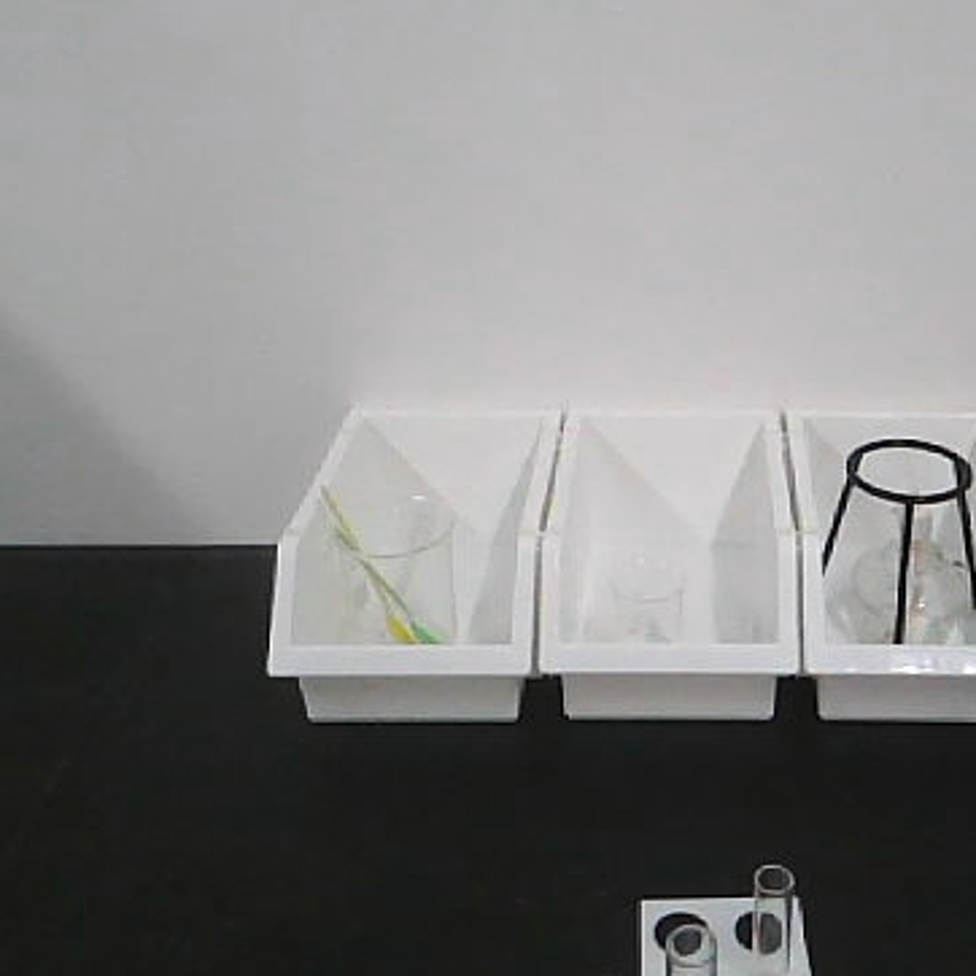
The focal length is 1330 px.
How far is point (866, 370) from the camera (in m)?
0.95
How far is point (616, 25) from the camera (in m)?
0.85
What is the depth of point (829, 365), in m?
0.95
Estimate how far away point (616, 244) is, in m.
0.92
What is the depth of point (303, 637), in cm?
79.6
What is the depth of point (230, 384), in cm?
96.2
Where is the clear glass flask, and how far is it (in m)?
(936, 564), 0.881 m
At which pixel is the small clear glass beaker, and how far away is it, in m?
(651, 591), 0.933 m
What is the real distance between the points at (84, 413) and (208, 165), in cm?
21.8
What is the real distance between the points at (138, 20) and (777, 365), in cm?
48.4
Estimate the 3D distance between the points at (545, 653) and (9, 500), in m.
0.49
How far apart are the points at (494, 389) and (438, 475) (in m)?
0.08
